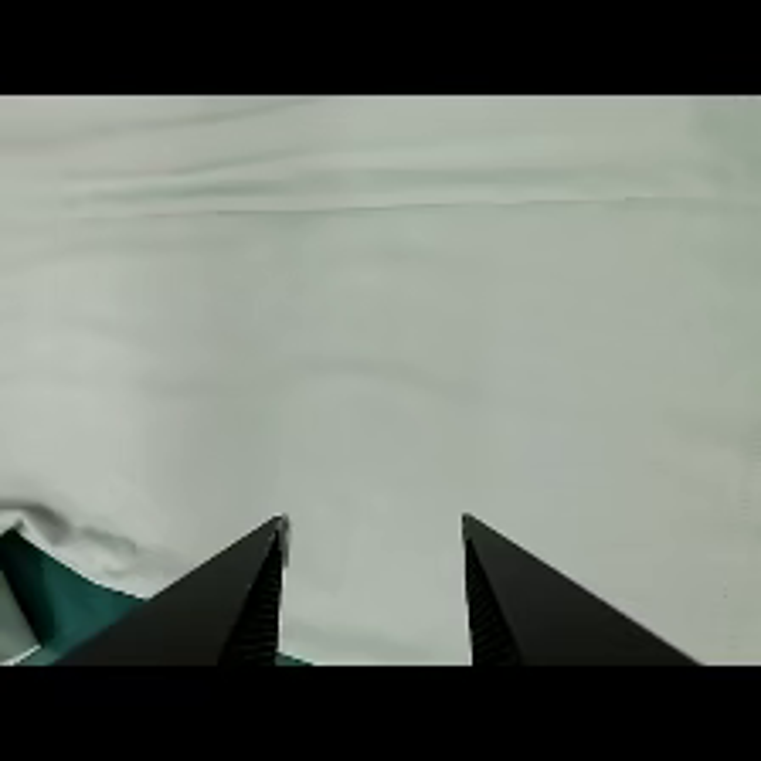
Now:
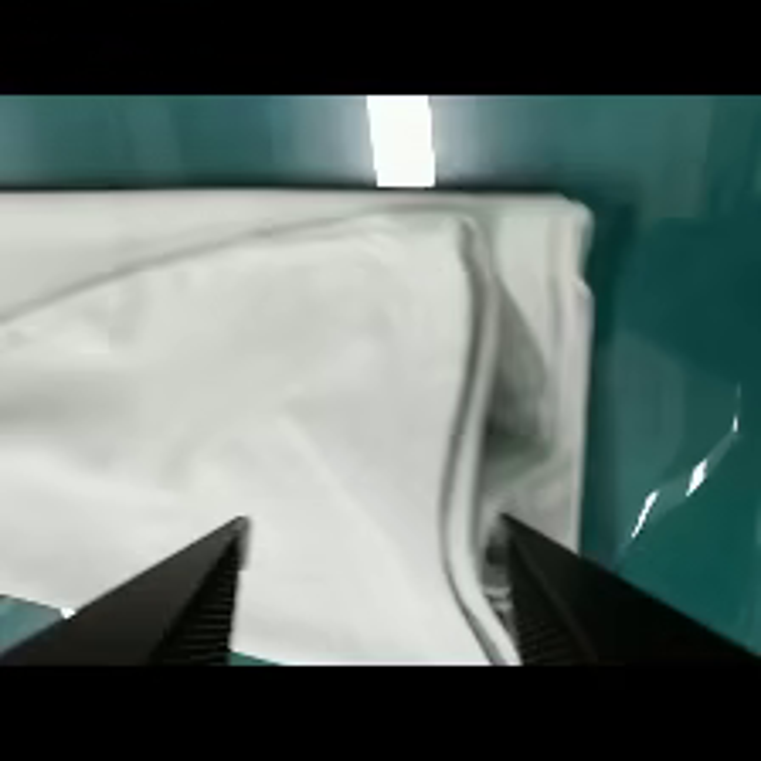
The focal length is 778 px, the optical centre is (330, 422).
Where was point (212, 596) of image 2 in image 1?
on the gripper
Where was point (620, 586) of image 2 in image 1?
on the gripper
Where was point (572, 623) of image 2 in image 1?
on the gripper
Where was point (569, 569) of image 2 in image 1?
on the gripper
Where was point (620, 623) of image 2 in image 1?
on the gripper
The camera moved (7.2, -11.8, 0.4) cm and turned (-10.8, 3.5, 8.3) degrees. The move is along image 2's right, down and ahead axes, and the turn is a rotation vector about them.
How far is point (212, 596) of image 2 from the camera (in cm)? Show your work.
Same point in image 1: it moves with the camera, so can't triangulate
Depth by eye ≈ 14.1 cm
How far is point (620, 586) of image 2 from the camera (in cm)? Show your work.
Same point in image 1: it moves with the camera, so can't triangulate
Depth by eye ≈ 13.4 cm
